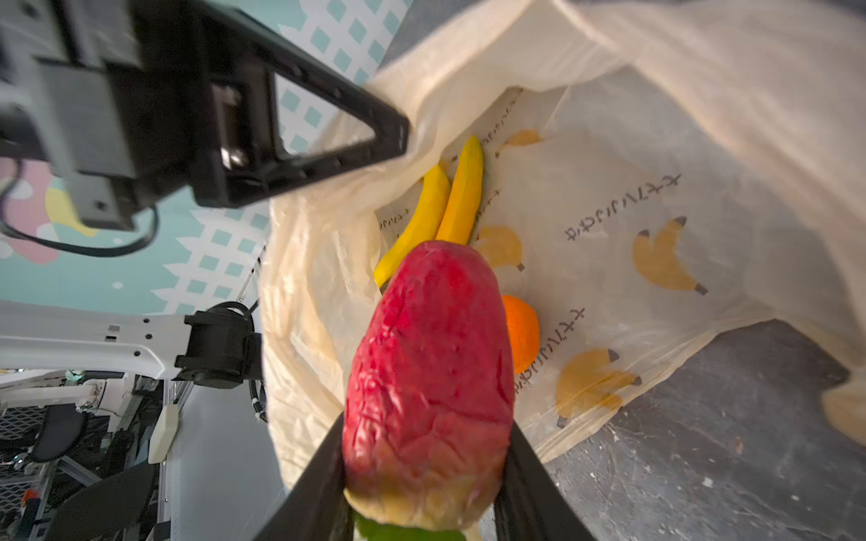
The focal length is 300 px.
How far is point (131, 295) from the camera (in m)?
0.60
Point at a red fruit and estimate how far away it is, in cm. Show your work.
Location: (431, 380)
Endpoints: (351, 373), (513, 396)
Apparent size = sqrt((513 - 351)^2 + (396 - 373)^2) = 164 px
True size ≈ 4.2 cm
Distance = focal length * true size / apparent size = 300 * 4.2 / 164 = 7.7 cm
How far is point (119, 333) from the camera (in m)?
0.32
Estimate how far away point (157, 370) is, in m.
0.34
